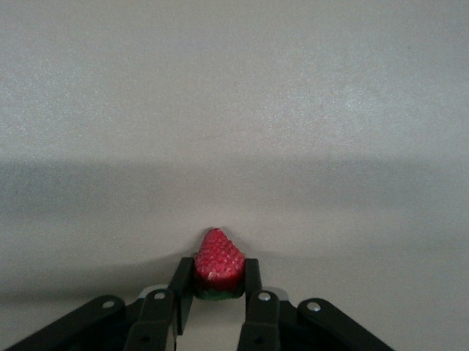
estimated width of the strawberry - 27 millimeters
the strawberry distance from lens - 143 millimeters
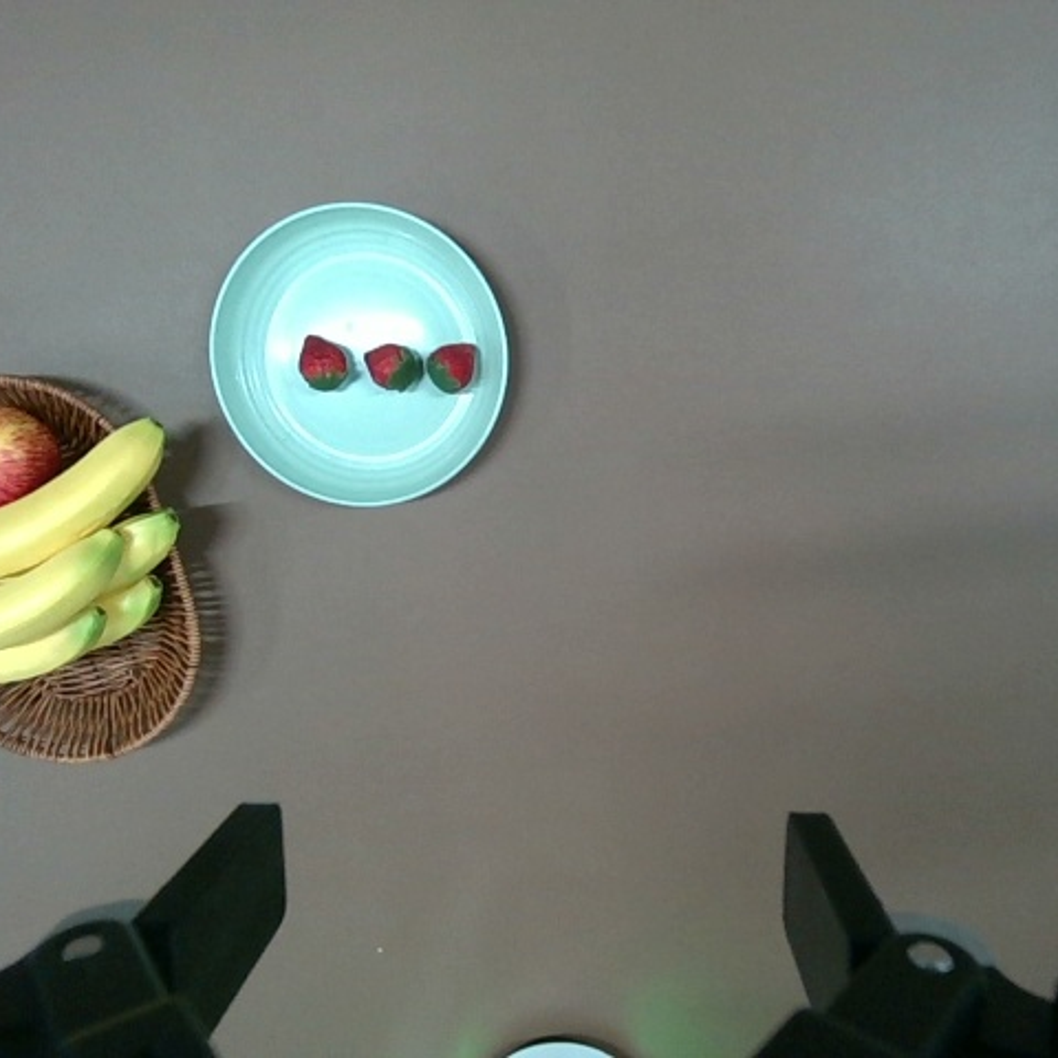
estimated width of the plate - 198 millimeters
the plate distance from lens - 595 millimeters
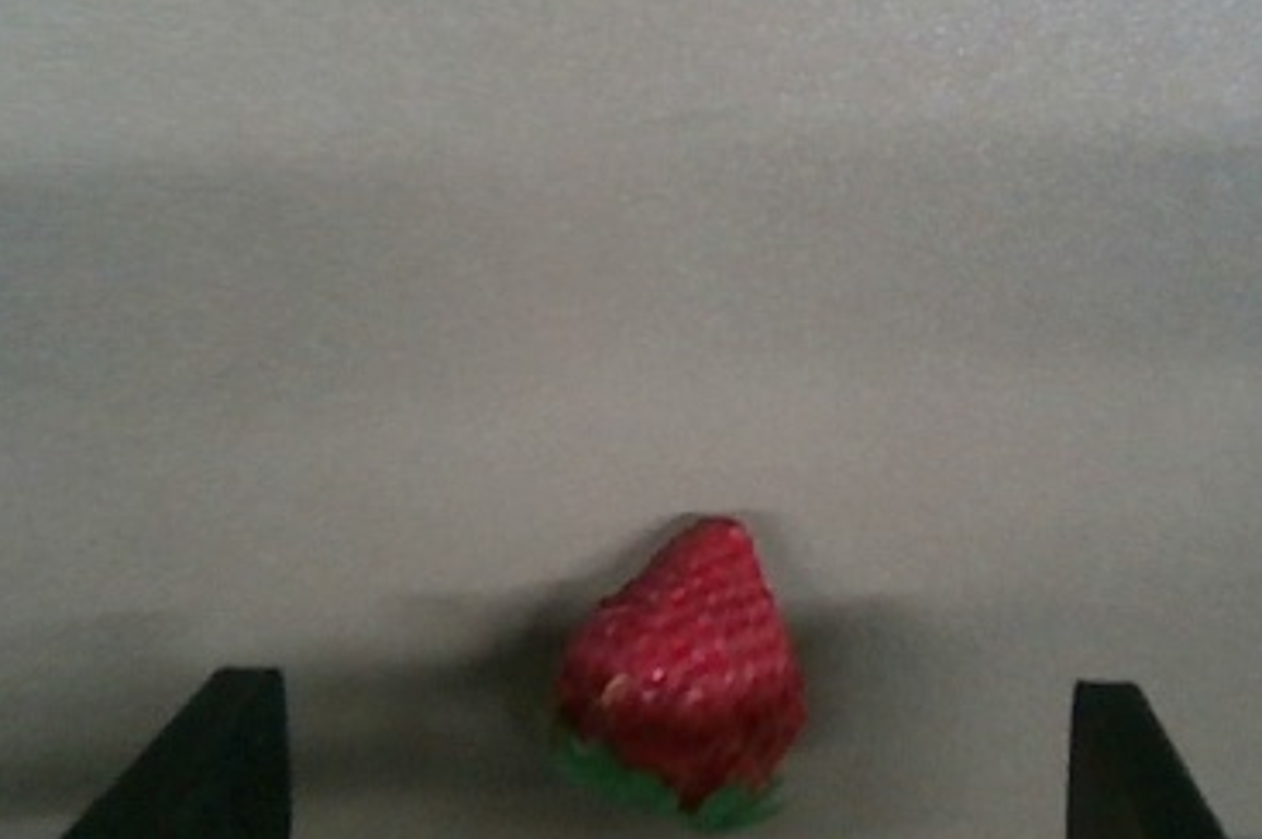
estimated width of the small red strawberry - 30 millimeters
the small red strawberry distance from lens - 160 millimeters
